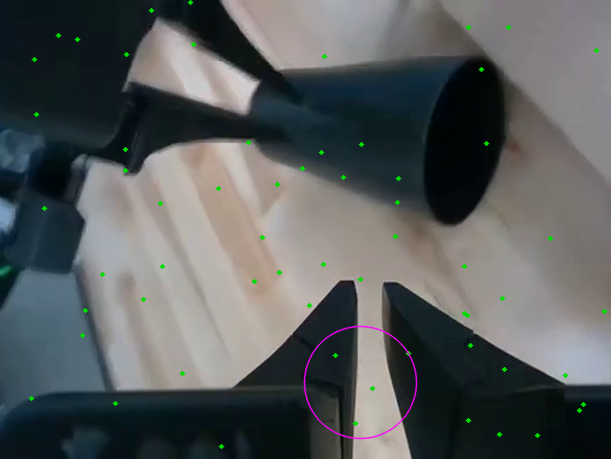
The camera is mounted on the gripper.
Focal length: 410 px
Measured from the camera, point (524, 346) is 19.7 centimetres away.
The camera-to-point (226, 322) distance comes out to 34.8 centimetres.
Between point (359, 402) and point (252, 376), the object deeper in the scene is point (359, 402).
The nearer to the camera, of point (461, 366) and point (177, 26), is point (461, 366).
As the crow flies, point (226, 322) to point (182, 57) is 25.9 centimetres.
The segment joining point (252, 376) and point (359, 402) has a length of 21.9 centimetres.
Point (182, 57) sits 41.6 centimetres from the camera.
